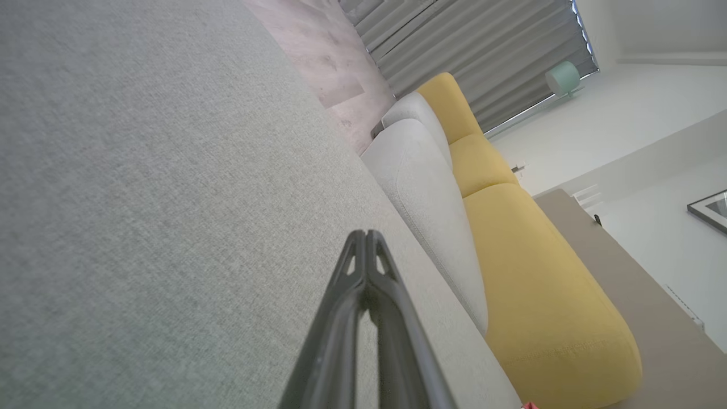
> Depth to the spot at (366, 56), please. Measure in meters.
around 2.92 m
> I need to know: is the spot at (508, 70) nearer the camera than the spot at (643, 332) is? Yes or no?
no
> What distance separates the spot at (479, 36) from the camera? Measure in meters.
around 2.94 m
